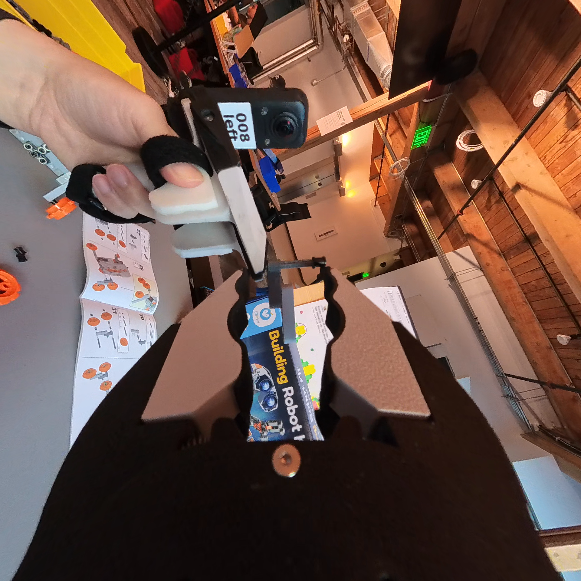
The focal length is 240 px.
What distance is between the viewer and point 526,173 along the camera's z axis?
2.597 m

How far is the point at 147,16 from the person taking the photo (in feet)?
9.058

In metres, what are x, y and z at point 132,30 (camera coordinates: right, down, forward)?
(-1.499, -2.461, 2.306)

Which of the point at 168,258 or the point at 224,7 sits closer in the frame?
the point at 168,258

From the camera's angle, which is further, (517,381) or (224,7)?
(517,381)

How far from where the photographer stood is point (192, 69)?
9.465ft

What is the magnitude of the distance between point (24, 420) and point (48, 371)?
0.164ft

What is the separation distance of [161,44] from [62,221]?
127.60 inches

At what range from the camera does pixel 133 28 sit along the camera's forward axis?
2340 mm

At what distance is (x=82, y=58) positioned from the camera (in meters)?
0.150

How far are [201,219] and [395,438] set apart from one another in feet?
0.466

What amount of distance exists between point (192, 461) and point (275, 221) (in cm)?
339.5

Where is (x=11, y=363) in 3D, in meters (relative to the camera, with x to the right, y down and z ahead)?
(-0.284, 0.075, 0.249)

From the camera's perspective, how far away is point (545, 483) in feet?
10.017

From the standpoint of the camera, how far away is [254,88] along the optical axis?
8.13 inches

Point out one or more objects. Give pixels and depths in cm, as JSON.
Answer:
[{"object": "blue kit box", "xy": [276, 377], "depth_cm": 41.1}, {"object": "open instruction booklet", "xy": [116, 298], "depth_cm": 38.0}, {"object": "grey assembly", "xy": [287, 314], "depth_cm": 14.9}]

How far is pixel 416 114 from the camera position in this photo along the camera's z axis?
11.606 ft

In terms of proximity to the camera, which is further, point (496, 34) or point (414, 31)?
point (496, 34)
